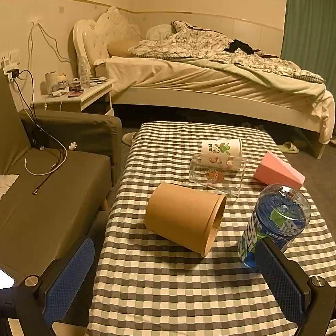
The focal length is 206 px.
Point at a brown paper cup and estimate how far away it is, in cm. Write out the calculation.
Location: (186, 216)
Edges: (174, 242), (191, 188)
Size in the image = sqrt((191 - 174)**2 + (242 - 188)**2) = 57 px
Physical size ~ 7.3 cm
Distance = focal length * physical size / size in the image = 206 * 7.3 / 57 = 26.4 cm
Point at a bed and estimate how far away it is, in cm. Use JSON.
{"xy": [215, 80], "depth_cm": 131.3}
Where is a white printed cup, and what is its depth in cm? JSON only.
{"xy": [222, 148], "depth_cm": 39.8}
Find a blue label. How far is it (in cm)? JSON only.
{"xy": [276, 223], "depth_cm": 20.5}
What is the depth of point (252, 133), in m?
0.589
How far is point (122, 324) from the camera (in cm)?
19.1
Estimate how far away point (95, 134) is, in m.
0.807
